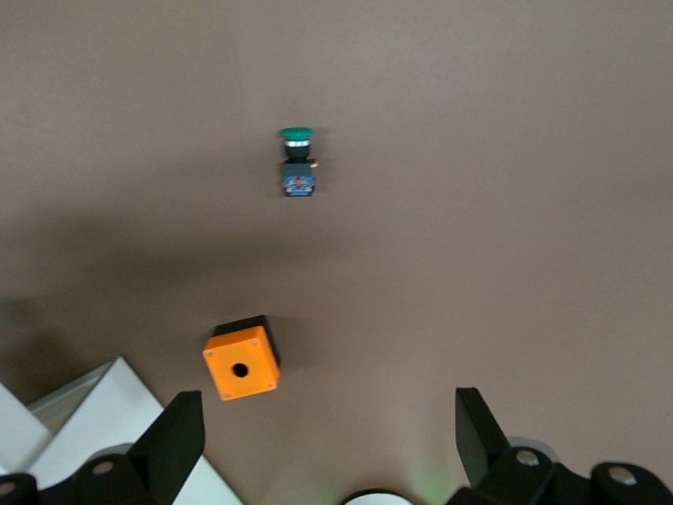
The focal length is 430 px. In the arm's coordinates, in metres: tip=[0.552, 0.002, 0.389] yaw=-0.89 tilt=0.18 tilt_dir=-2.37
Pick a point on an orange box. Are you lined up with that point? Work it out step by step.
Orange box: pixel (240, 354)
Going straight down, the gripper lands at: (340, 195)
Error right in the picture ≈ -0.129 m
Error up in the picture ≈ -0.186 m
Picture right, in the arm's axes = (cos(yaw), sin(yaw)) = (cos(-0.89), sin(-0.89)) = (0.629, -0.777)
Picture up, in the arm's axes = (-sin(yaw), cos(yaw)) = (0.777, 0.629)
Move = error right × picture right + error up × picture up = -0.129 × (0.629, -0.777) + (-0.186) × (0.777, 0.629) = (-0.226, -0.017) m
Goal = tip + move = (0.552, 0.002) + (-0.226, -0.017) = (0.326, -0.015) m
Length of the move = √((-0.226)² + (-0.017)²) = 0.227 m
Lined up (within 0.02 m)? 0.227 ≥ 0.02, so no
